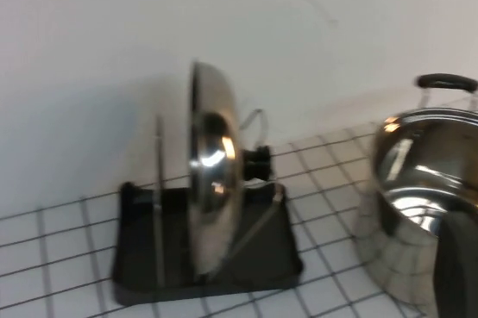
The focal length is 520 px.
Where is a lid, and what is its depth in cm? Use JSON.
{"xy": [216, 152], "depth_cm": 39.9}
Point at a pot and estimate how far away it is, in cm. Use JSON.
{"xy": [442, 160], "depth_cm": 66.5}
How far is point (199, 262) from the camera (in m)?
0.45
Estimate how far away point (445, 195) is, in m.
0.67
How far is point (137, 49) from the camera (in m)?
0.56
